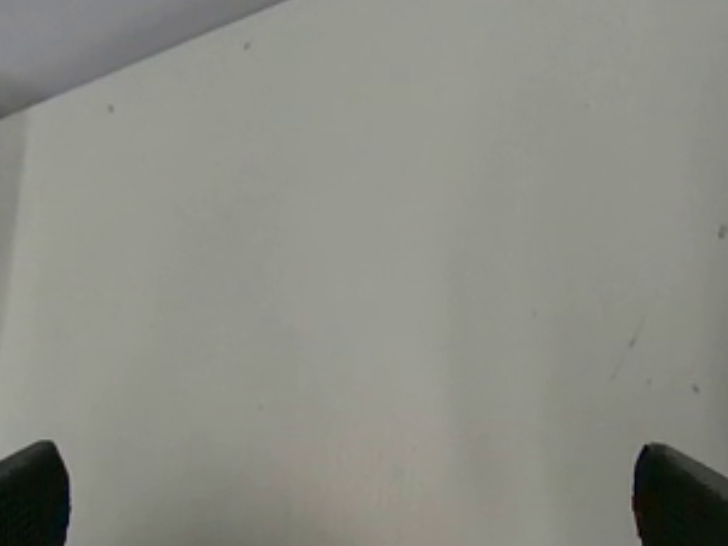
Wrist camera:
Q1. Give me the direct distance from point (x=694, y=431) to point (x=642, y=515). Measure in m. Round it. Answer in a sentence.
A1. The estimated distance from point (x=642, y=515) to point (x=694, y=431) is 0.20 m.

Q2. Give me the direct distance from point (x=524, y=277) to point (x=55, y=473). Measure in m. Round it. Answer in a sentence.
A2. The estimated distance from point (x=55, y=473) to point (x=524, y=277) is 0.27 m.

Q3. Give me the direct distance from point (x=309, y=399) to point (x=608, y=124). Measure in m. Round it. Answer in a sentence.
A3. The estimated distance from point (x=608, y=124) to point (x=309, y=399) is 0.17 m.

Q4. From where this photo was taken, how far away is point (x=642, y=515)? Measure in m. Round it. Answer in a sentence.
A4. Along the camera's viewing axis, point (x=642, y=515) is 0.14 m out.

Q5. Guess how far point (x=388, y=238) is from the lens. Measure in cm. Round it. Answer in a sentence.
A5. Seen from the camera, point (x=388, y=238) lies at a depth of 44 cm.

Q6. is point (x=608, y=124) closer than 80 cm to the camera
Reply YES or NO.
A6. YES.

